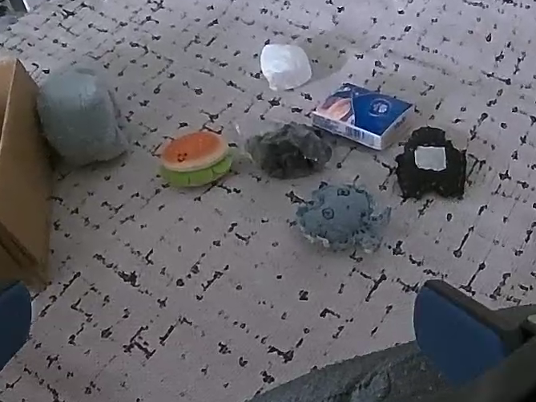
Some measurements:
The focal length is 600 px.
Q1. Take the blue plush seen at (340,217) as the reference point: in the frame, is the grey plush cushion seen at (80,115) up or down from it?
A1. Up.

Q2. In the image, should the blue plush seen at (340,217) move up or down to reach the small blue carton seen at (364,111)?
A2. Up.

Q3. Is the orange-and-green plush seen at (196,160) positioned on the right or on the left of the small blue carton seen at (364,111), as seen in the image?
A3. Left.

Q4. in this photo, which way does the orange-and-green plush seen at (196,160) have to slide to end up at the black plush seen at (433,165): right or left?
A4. Right.

